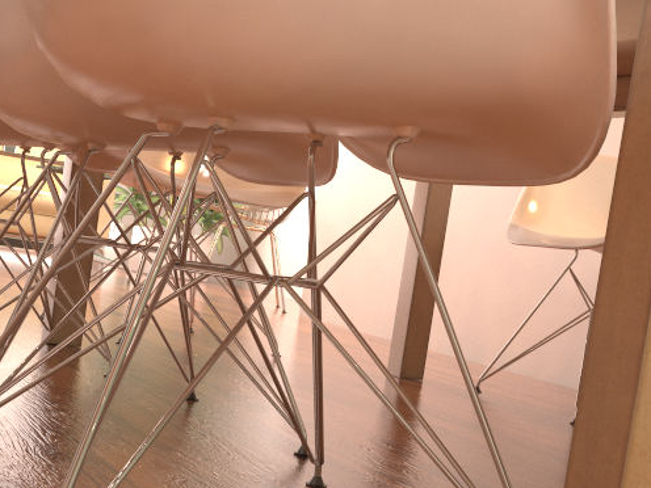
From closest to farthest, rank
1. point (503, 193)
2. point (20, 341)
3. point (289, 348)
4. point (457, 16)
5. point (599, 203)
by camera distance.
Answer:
point (457, 16) → point (20, 341) → point (599, 203) → point (289, 348) → point (503, 193)

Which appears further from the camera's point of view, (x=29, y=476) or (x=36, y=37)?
(x=29, y=476)

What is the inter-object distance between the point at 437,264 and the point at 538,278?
86 cm

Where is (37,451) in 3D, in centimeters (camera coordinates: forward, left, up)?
(148, 36, -26)

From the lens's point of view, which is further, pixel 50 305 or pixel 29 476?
pixel 50 305

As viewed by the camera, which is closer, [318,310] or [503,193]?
[318,310]

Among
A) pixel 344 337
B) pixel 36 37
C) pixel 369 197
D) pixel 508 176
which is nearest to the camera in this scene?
pixel 36 37

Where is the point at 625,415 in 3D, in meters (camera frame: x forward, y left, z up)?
(0.97, -0.26, -0.15)

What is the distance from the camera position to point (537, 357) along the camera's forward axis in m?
3.88

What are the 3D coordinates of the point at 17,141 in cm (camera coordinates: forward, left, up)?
(235, 59, 20)

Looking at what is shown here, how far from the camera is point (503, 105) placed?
1079mm

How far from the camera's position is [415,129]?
3.72 ft

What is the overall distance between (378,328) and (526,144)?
12.4 ft

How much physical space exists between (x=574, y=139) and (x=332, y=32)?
0.85ft

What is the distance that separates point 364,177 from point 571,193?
6.75 ft

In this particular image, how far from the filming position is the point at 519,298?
13.2 ft

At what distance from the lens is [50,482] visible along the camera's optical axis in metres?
1.32

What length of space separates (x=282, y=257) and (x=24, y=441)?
6062 mm

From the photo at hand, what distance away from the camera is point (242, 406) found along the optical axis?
2170 mm

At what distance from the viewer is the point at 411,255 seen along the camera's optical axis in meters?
3.20

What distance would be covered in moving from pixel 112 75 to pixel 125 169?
8.1 inches

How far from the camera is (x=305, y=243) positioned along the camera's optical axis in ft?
24.0

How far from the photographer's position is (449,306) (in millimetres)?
4417
